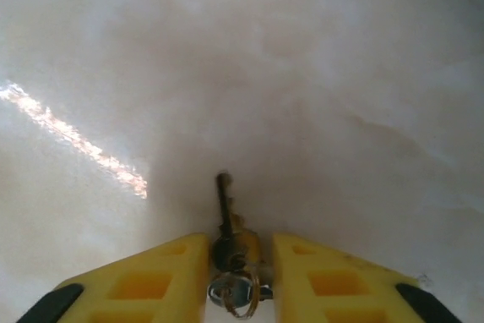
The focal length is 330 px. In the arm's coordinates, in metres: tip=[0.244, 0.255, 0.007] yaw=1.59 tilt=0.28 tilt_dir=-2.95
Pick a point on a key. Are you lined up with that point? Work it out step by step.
Key: at (223, 209)
Going straight down, the gripper lands at: (239, 249)
Gap right in the image ~ -0.005 m
Gap up in the image ~ 0.012 m
Image right, in the arm's axes = (cos(yaw), sin(yaw)) = (cos(1.59), sin(1.59)) = (-0.019, 1.000)
Image up, in the arm's axes = (-sin(yaw), cos(yaw)) = (-1.000, -0.019)
Move = gap right * image right + gap up * image up = -0.005 * (-0.019, 1.000) + 0.012 * (-1.000, -0.019) = (-0.012, -0.005) m
Goal = tip + move = (0.244, 0.255) + (-0.012, -0.005) = (0.232, 0.250) m
Distance to move = sqrt((-0.012)**2 + (-0.005)**2) = 0.013 m
Lined up (within 0.02 m)? 0.013 < 0.02, so yes
